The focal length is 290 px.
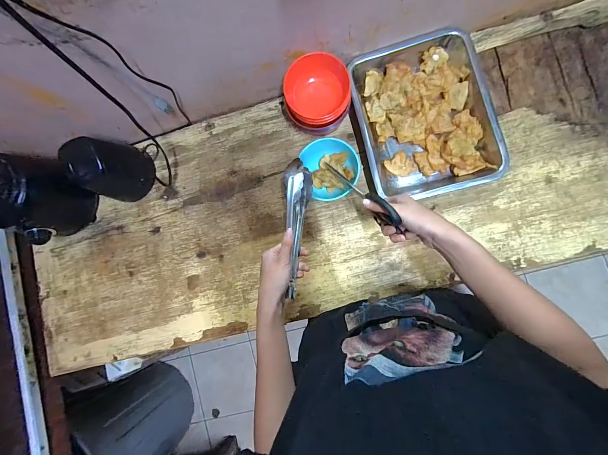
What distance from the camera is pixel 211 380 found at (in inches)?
52.68

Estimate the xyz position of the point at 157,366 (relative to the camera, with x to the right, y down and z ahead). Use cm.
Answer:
(-61.2, 58.1, 122.3)

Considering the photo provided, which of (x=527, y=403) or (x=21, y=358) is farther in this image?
(x=21, y=358)

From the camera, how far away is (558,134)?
1.688ft

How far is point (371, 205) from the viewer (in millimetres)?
421

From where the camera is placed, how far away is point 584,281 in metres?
1.13

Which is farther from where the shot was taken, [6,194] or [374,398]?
[6,194]

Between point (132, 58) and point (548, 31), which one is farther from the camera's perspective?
point (548, 31)

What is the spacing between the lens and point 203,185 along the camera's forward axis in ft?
2.00

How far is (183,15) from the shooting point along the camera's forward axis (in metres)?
0.38

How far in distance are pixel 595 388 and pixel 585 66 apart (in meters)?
0.57

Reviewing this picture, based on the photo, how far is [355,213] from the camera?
560 millimetres

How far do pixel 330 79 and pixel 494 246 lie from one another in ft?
1.34

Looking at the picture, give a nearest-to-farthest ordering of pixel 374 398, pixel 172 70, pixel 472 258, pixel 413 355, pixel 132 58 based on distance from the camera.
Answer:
1. pixel 374 398
2. pixel 413 355
3. pixel 472 258
4. pixel 132 58
5. pixel 172 70

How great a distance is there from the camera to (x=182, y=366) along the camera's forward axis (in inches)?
51.45

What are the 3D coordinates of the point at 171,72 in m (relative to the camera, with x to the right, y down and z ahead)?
(-0.216, -0.253, 0.477)

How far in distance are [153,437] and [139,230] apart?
0.92 meters

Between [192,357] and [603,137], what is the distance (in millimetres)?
1510

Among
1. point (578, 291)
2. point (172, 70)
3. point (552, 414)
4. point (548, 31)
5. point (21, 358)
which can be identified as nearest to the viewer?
point (552, 414)

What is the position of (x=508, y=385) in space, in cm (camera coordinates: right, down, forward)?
(16.0, 12.4, 22.9)

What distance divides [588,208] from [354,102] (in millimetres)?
443

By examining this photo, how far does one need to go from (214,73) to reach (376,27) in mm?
279

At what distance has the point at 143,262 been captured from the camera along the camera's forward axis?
2.011 ft
